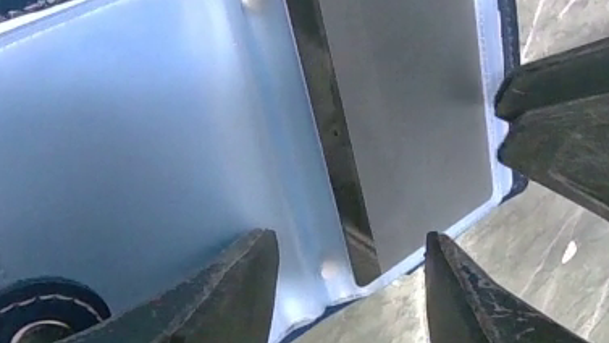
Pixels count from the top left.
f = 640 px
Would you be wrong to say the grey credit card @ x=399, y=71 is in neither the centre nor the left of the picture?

no

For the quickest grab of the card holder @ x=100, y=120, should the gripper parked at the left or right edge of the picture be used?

left

